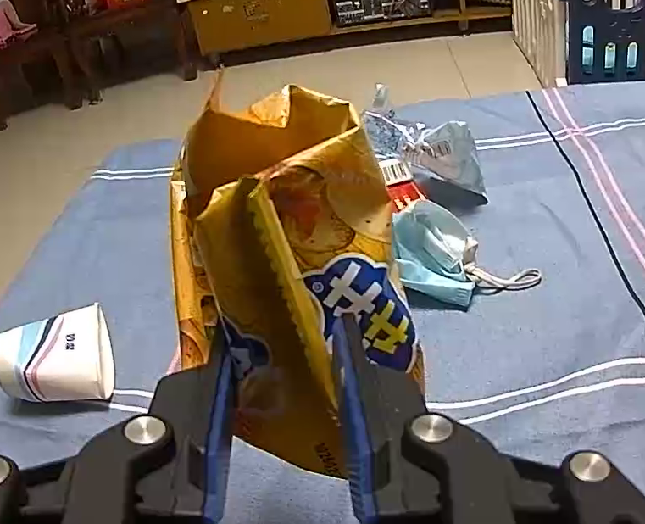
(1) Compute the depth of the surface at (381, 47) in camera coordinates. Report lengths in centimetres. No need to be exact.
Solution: 205 cm
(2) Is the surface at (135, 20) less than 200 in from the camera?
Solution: yes
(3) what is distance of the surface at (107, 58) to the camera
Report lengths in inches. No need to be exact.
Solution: 97 in
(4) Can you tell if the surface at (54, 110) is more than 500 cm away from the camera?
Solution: no
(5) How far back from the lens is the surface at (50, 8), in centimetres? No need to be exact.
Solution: 199 cm
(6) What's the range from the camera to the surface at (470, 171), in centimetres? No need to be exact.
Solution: 42 cm
